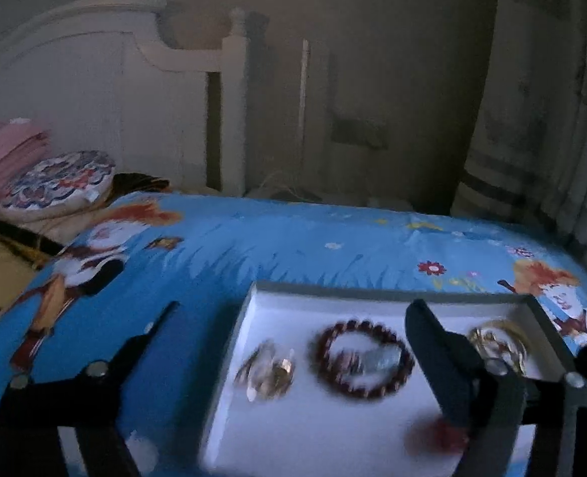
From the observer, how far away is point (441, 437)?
6.18 inches

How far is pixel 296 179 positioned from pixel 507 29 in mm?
759

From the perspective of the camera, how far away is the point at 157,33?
29.26 inches

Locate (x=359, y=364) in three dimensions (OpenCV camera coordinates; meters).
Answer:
(0.049, 0.095, 0.215)

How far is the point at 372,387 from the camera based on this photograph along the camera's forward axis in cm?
20.2

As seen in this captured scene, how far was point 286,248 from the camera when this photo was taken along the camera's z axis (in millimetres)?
383

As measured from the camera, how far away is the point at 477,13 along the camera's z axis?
64.7 cm

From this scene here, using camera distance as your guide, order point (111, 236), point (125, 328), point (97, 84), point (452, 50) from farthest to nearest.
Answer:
point (97, 84), point (452, 50), point (111, 236), point (125, 328)

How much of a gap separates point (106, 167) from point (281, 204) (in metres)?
0.546

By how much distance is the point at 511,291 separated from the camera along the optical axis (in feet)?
1.041

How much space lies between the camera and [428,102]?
2.685ft

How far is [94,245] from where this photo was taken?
0.339m

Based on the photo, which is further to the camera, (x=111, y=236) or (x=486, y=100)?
(x=486, y=100)

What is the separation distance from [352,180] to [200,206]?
0.612 metres

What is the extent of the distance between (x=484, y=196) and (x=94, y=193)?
93.1 cm

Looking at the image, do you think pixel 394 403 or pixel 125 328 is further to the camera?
pixel 125 328

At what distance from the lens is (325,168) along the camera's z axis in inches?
37.08

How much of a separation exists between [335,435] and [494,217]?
2.156 feet

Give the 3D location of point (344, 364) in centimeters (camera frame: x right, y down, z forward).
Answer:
(3.8, 9.4, 21.5)

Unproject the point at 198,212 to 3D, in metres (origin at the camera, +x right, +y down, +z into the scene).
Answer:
(-0.140, -0.038, 0.441)

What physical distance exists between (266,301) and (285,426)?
11.8cm

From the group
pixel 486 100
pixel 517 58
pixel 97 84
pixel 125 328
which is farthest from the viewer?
pixel 97 84

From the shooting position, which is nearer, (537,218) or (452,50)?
(537,218)
